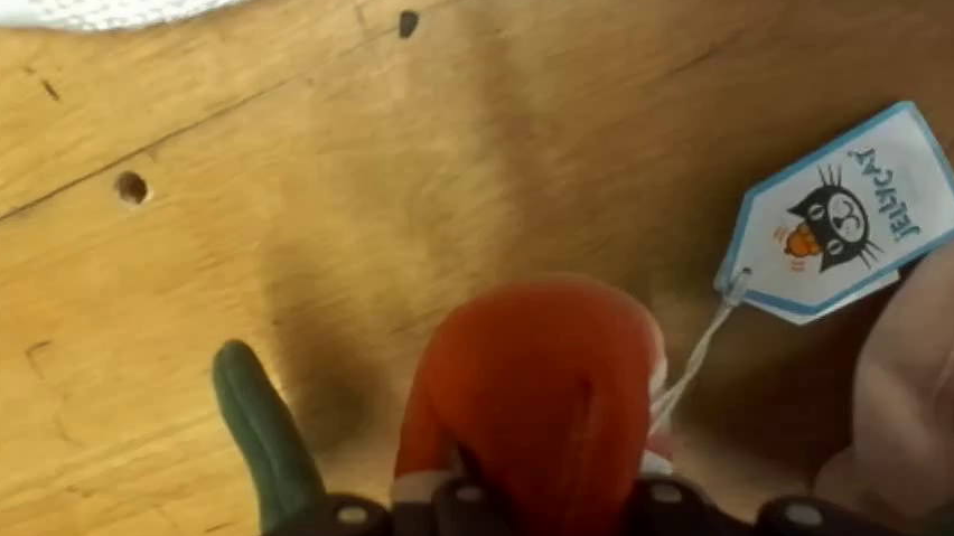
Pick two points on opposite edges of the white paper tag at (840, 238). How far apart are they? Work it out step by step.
Real size: about 3.5 cm
Opposite edges: (795, 162), (872, 292)
Size in the image = sqrt((872 - 795)^2 + (292 - 162)^2) = 151 px
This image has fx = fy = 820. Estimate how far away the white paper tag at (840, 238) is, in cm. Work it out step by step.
Distance = focal length * real size / size in the image = 820 * 3.5 / 151 = 19.0 cm
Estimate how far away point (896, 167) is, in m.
0.180
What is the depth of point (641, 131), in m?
0.192
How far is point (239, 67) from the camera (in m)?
0.211
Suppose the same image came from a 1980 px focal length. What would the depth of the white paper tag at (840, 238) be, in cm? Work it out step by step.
Distance = focal length * real size / size in the image = 1980 * 3.5 / 151 = 45.9 cm
